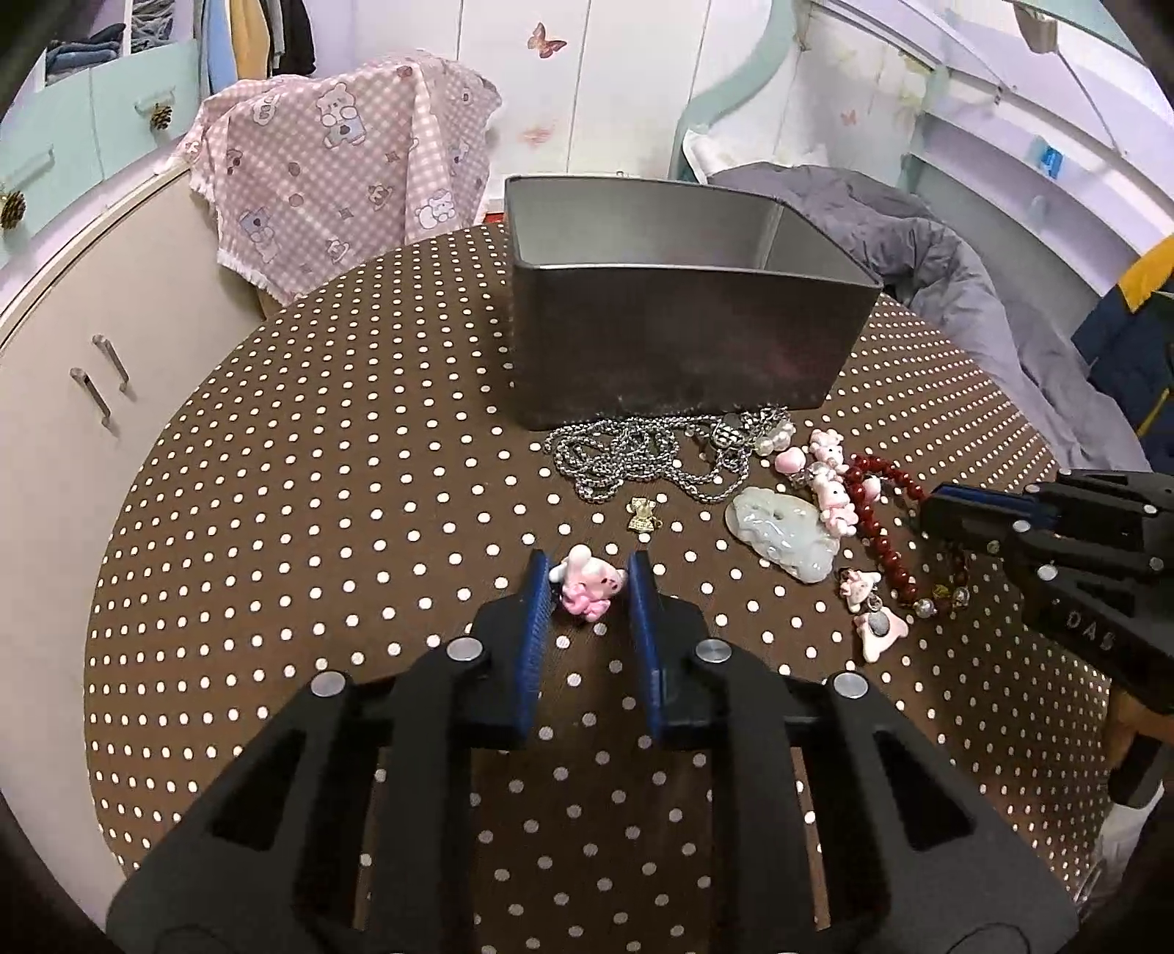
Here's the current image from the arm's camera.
Judging by true size rather than image size, which is smaller: the pink plush charm seen at (588, 581) or the box seen at (658, 296)?
A. the box
B. the pink plush charm
B. the pink plush charm
In the picture, is the pink checked cloth seen at (315, 177) further left or further right than the box seen at (658, 296)?
A. left
B. right
A. left
To place the pink checked cloth seen at (315, 177) at the small gold charm seen at (642, 508), would a person move it down or up in the picture?
A. down
B. up
A. down
If the box seen at (658, 296) had to go to where the small gold charm seen at (642, 508) is, what would the move be in the camera's left/right, up/down and forward/back directions?
A. left 0.4 centimeters / up 6.6 centimeters / forward 1.5 centimeters
B. left 0.4 centimeters / down 6.6 centimeters / forward 1.5 centimeters
B. left 0.4 centimeters / down 6.6 centimeters / forward 1.5 centimeters
Please state how far the box seen at (658, 296) has to travel left/right, up/down and forward/back, in directions relative to the camera, to get to the pink plush charm seen at (588, 581).
A. right 2.1 centimeters / up 8.3 centimeters / back 1.4 centimeters
B. right 2.1 centimeters / down 8.3 centimeters / back 1.4 centimeters
C. left 2.1 centimeters / up 8.3 centimeters / back 1.4 centimeters
D. left 2.1 centimeters / down 8.3 centimeters / back 1.4 centimeters
D. left 2.1 centimeters / down 8.3 centimeters / back 1.4 centimeters
From where the camera sits, is the pink checked cloth seen at (315, 177) farther or closer than the pink plush charm seen at (588, 581)?
A. farther
B. closer
A. farther
